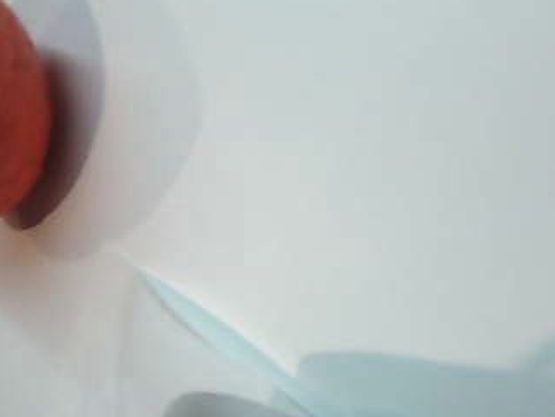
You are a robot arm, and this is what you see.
which one is more distant the point at (327, 284) or the point at (223, 2)
The point at (223, 2)
Quick one: depth of the point at (223, 234)? Roughly is fine.
18 centimeters
Give me the depth of the point at (535, 51). Roughly is fine.
13 centimeters
Could you estimate how far the point at (500, 206) is from the camera? Roughly is fine.
14 centimeters
